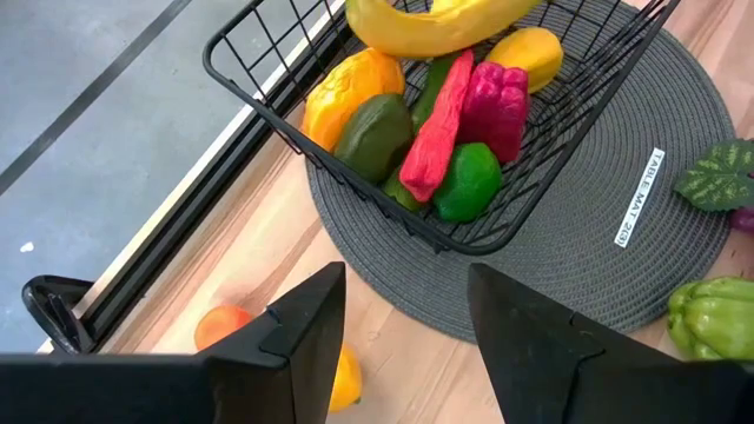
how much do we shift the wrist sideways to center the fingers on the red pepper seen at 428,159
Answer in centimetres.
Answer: Right by 2.4 centimetres.
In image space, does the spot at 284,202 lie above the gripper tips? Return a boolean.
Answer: True.
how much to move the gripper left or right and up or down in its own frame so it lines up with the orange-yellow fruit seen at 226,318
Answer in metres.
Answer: Left by 0.124 metres, down by 0.113 metres.
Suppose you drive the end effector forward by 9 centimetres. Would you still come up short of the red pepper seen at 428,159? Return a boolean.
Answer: True
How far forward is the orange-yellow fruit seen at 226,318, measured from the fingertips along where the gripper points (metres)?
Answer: 0.142 metres.
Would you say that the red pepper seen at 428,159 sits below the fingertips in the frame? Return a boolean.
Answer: False.
